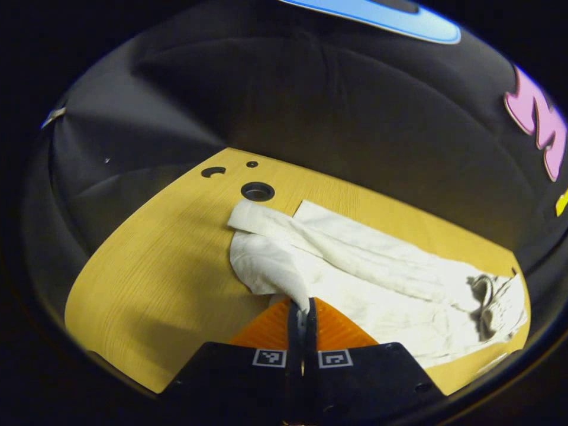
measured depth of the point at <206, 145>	36 centimeters
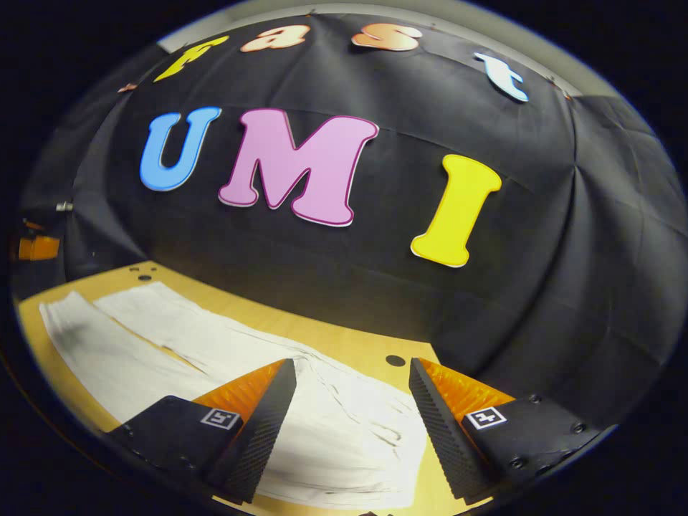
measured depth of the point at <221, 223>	56 centimeters
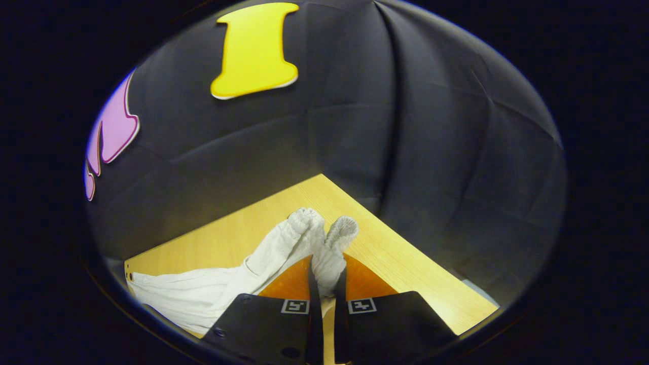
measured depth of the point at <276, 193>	44 centimeters
